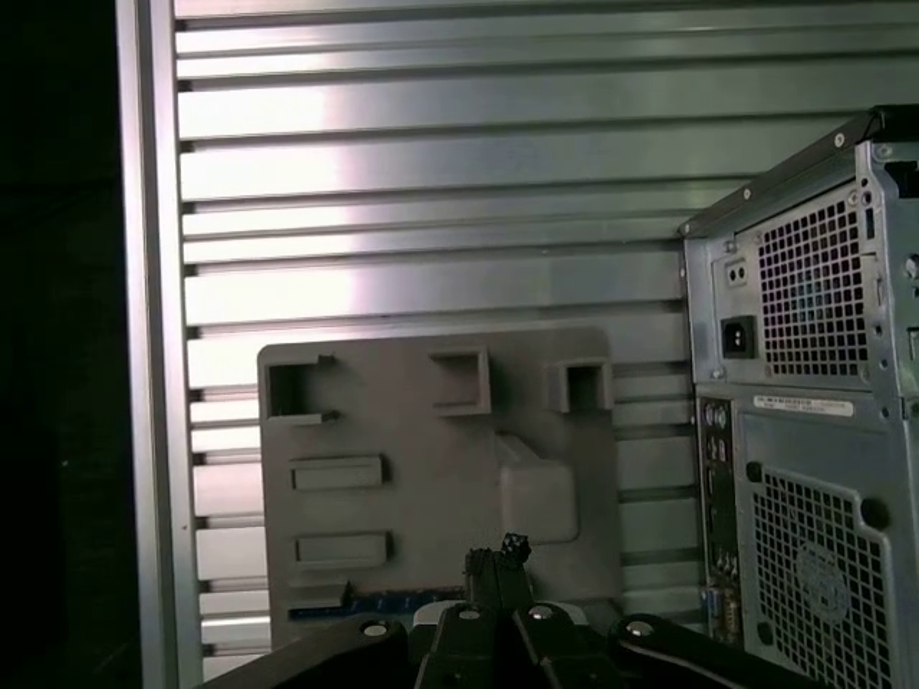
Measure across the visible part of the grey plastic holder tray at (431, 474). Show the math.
Actual span ≈ 21.9 cm
Edges: (264, 496), (618, 475)
Apparent span = √((618 − 264)² + (496 − 475)²) = 355 px
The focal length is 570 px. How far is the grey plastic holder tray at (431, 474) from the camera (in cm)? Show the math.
Depth = focal length × actual span / apparent span = 570 × 21.9 / 355 = 35.2 cm
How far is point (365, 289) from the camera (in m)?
0.360
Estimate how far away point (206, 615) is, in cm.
35.1
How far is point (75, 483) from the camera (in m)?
1.154
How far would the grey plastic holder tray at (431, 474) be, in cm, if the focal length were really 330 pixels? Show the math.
Depth = focal length × actual span / apparent span = 330 × 21.9 / 355 = 20.4 cm
